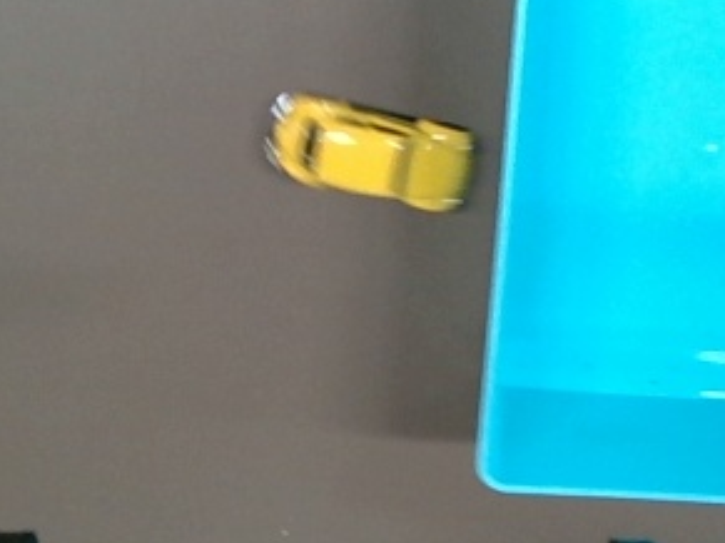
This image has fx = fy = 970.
which nearer the surface at 511,13 vs the surface at 427,444 = surface at 511,13
which nearer the surface at 379,170 vs the surface at 437,536 = surface at 379,170
distance from camera to the surface at 429,280 (centimeters) = 55.9
the surface at 33,135 distance from viewpoint (centimeters) = 54.8
sensor-to-surface at 576,272 distance (centimeters) = 55.0
